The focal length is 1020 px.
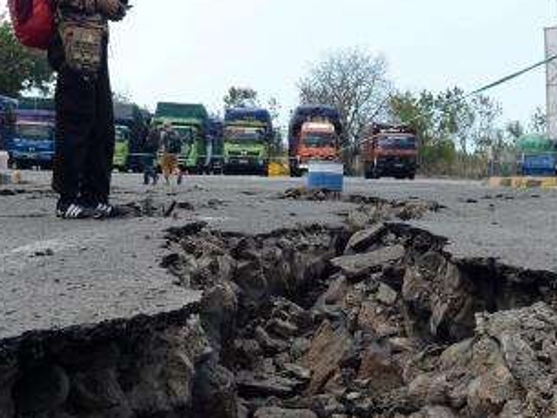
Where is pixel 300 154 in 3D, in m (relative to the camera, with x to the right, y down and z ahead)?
(0.71, -1.65, 31.96)

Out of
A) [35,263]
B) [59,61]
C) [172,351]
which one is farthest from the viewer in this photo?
[59,61]

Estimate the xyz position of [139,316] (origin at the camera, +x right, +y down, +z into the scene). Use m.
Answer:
(-0.40, 0.32, 3.00)

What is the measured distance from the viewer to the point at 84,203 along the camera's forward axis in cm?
635

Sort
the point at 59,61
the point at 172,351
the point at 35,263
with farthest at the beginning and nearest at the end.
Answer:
1. the point at 59,61
2. the point at 35,263
3. the point at 172,351

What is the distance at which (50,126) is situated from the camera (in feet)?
94.8

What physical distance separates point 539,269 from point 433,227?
2.31 m

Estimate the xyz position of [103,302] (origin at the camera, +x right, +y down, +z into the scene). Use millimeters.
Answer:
(-532, 288, 3176)

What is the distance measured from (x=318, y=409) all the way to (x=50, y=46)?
241cm

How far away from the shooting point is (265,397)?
487cm

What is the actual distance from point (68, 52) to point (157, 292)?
2.39m

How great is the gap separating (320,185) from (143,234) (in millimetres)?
7637

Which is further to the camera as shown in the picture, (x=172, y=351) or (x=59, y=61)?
(x=59, y=61)

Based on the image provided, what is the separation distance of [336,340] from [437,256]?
28.8 inches

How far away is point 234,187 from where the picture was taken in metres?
14.5

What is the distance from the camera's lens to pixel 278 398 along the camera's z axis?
15.9 ft

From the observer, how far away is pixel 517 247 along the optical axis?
17.6 ft

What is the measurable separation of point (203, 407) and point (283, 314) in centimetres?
255

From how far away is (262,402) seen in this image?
187 inches

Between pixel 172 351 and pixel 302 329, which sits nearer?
pixel 172 351

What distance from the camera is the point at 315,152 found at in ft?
105

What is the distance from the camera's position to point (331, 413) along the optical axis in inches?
178
